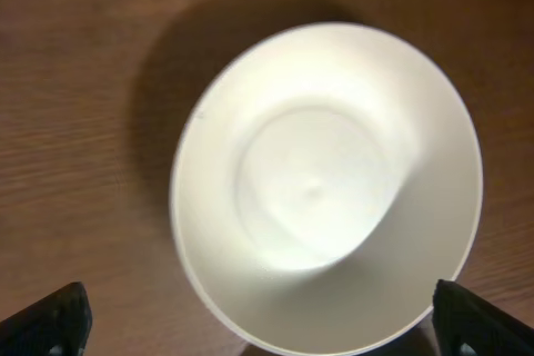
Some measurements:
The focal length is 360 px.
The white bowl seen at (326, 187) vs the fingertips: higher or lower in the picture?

higher

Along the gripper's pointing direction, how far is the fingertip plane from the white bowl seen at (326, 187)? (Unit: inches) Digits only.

6.5

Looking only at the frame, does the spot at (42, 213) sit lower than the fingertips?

no

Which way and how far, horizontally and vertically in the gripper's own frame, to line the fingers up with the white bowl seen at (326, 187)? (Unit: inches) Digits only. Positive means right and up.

(2.1, -2.0)

